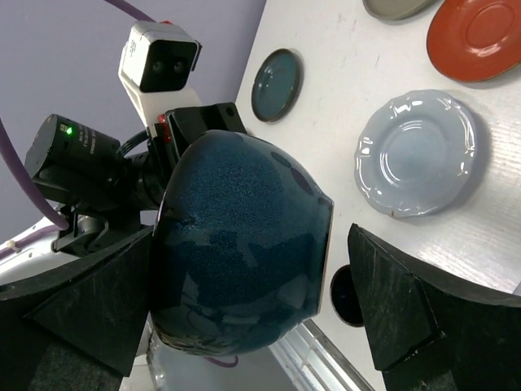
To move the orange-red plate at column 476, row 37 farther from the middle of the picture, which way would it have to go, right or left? Right.
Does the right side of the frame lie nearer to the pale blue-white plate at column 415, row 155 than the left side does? Yes.
